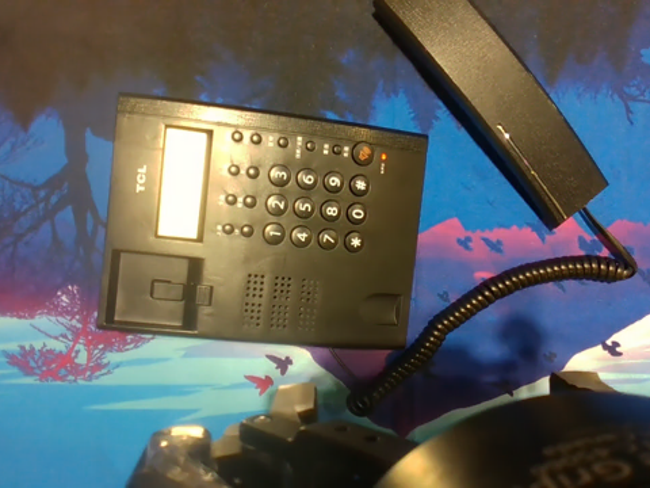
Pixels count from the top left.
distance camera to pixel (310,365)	427 mm
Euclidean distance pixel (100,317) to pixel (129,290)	24 mm
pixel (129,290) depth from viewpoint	378 mm
